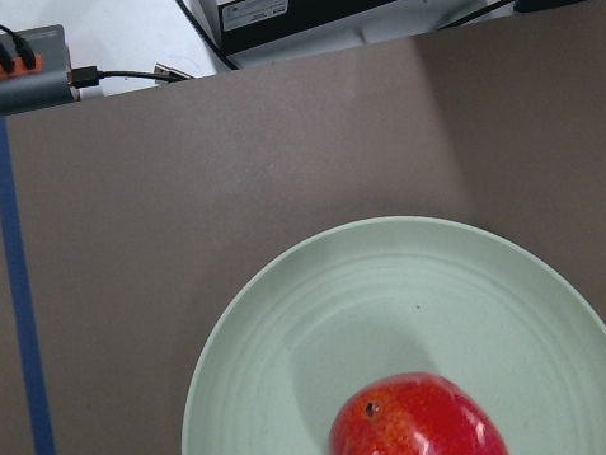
The z-distance from the camera to the spot at pixel [427, 113] is 35.5 cm.
The spot at pixel [285, 61] and the spot at pixel [346, 65] sit about 3.7 cm from each other.
Along the camera's viewing axis, the spot at pixel [104, 432] is 30.1 cm out.
